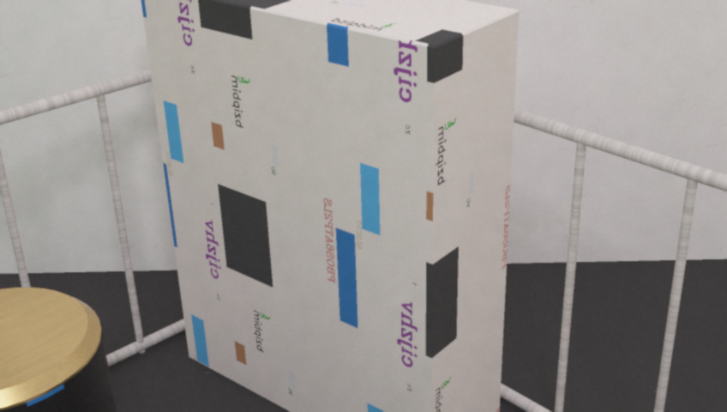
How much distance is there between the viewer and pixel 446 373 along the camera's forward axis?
39.5 centimetres

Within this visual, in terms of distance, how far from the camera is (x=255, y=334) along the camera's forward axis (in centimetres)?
45.6

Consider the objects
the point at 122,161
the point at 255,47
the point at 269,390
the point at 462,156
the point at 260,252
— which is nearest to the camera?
the point at 462,156

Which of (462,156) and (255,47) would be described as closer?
(462,156)

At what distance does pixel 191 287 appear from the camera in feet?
1.564

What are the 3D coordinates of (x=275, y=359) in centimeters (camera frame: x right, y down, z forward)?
(-4.2, 7.3, 45.3)

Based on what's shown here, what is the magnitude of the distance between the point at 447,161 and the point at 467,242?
0.044 m

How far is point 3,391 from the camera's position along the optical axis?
306 millimetres

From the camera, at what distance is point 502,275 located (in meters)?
0.411

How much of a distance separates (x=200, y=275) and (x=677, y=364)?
249 mm

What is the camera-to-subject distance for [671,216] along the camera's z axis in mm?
568

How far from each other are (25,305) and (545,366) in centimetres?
26.4

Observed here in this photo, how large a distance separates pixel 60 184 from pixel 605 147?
335mm

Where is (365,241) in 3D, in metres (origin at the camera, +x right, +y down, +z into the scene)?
(0.001, 0.014, 0.381)

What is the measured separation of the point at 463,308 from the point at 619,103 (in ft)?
0.668

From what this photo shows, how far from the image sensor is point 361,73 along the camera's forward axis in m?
0.348

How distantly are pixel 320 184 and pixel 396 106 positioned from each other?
0.191 ft

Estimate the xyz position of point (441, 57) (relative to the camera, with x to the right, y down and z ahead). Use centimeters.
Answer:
(2.7, -5.2, 32.7)

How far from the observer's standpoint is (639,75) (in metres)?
0.527

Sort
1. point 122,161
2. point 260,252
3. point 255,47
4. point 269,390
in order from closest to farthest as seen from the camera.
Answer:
1. point 255,47
2. point 260,252
3. point 269,390
4. point 122,161

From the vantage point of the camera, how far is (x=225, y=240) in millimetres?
443

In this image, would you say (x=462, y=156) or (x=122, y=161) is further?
(x=122, y=161)

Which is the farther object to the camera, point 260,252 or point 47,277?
point 47,277
